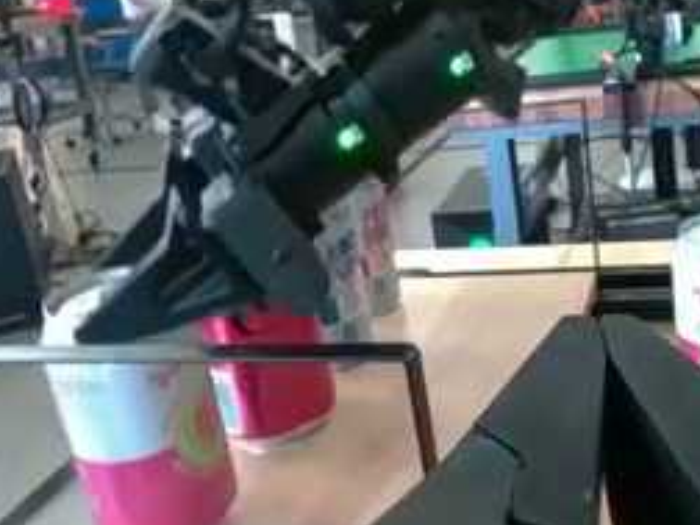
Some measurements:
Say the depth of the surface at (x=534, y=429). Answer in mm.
74 mm.
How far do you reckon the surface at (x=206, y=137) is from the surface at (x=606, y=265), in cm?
48 cm.
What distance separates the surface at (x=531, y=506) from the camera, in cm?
6 cm.
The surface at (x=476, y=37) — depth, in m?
0.39 m.
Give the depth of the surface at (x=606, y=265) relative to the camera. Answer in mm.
764 mm.
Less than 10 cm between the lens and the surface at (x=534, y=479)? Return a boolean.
True
